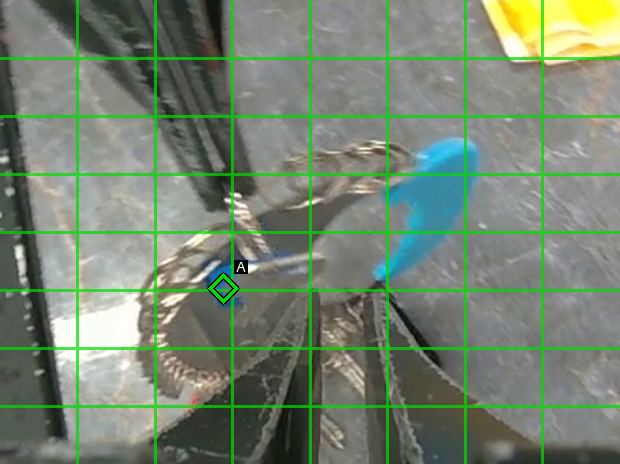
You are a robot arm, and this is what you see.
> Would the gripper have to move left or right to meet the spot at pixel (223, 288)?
left
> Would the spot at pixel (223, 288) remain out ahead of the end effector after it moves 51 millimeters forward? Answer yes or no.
no
